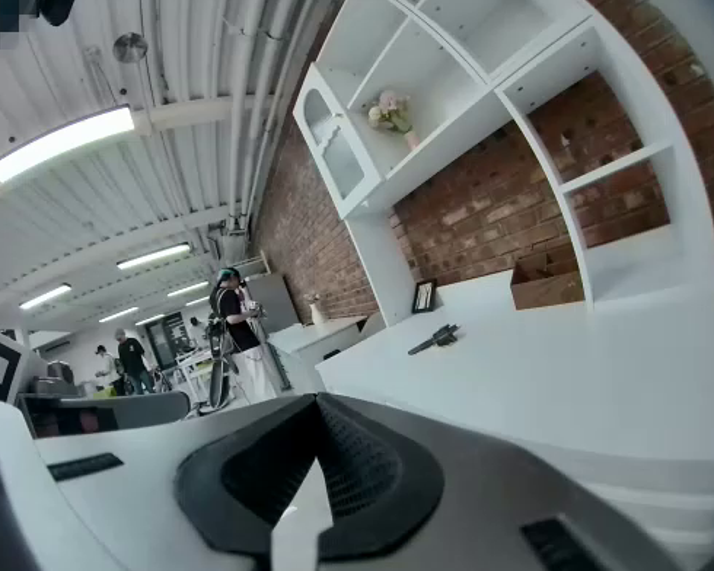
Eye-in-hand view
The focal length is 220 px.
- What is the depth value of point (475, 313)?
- approx. 0.697 meters
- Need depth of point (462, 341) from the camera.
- approx. 0.541 meters
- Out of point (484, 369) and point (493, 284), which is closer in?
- point (484, 369)
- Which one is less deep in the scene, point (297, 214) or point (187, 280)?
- point (297, 214)
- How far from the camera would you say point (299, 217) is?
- approx. 1.991 meters
